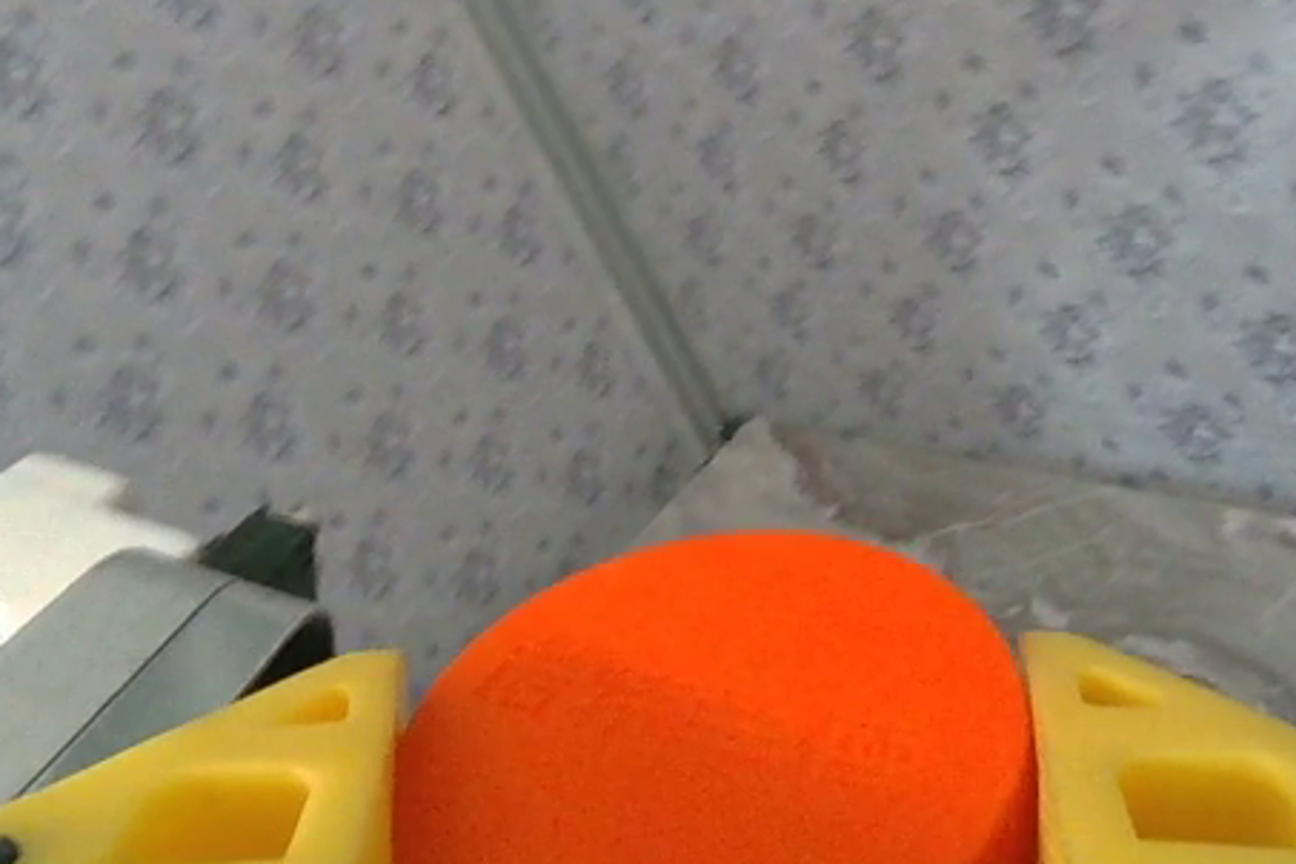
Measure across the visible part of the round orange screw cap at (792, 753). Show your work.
True size ≈ 4.2 cm
Opposite edges: (399, 753), (1031, 753)
Size in the image = 1031 - 399 = 632 px
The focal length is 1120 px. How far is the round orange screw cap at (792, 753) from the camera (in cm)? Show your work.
Depth = focal length · true size / size in the image = 1120 · 4.2 / 632 = 7.4 cm
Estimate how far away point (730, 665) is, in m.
0.079
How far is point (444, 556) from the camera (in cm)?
82.6
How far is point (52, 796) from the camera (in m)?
0.067
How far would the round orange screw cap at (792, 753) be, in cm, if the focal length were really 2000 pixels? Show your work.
Depth = focal length · true size / size in the image = 2000 · 4.2 / 632 = 13.3 cm
